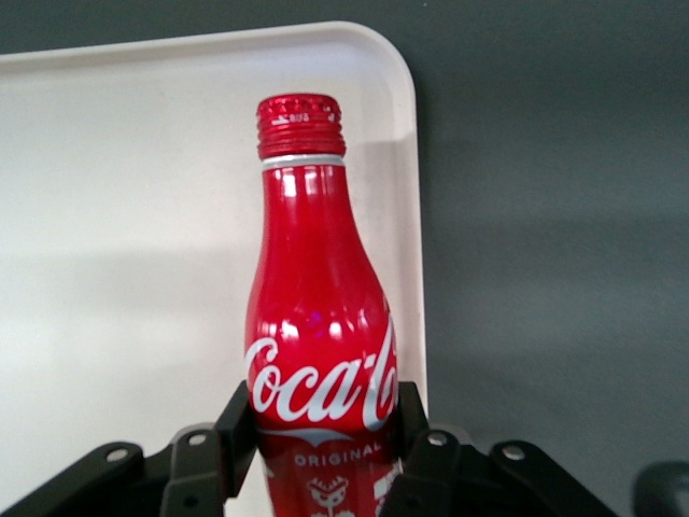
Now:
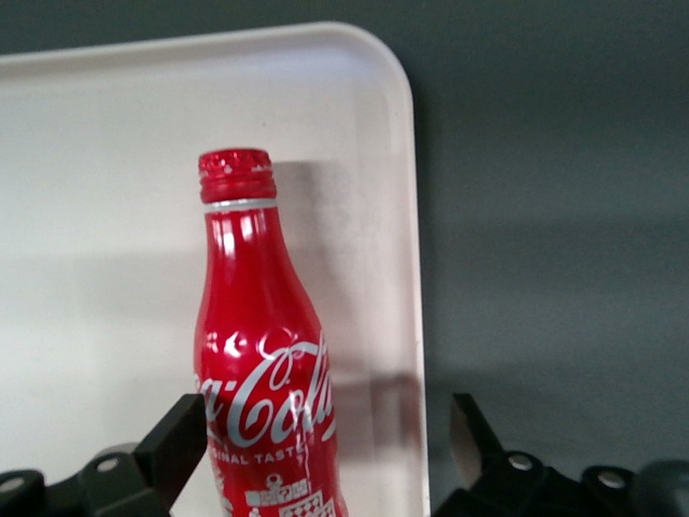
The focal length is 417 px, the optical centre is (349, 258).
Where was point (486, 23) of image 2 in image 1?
[482, 21]
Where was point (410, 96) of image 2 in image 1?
[413, 88]
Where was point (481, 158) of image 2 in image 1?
[478, 146]
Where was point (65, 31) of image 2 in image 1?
[91, 29]
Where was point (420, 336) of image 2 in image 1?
[421, 310]
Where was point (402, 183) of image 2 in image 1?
[404, 169]
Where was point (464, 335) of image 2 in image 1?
[462, 310]
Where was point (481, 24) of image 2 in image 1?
[478, 22]
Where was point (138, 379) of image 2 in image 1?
[160, 353]
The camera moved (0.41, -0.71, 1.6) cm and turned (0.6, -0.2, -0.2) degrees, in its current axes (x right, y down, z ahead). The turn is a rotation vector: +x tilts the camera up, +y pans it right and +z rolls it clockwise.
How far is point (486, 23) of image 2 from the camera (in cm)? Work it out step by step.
Same point in image 1: (482, 21)
Lens distortion: small
With the camera's turn undone = (482, 21) rotated by (-0.6, 0.2, 0.2) degrees = (484, 27)
Parallax in y = 27 - 23 = 4 px, too small to triangulate
Depth by eye: about 17.5 cm
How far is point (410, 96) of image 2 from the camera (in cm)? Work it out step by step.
Same point in image 1: (413, 88)
Lens distortion: small
With the camera's turn undone = (413, 88) rotated by (-0.6, 0.2, 0.2) degrees = (415, 93)
Parallax in x = 415 - 410 = 5 px, too small to triangulate
Depth by eye: about 17.2 cm
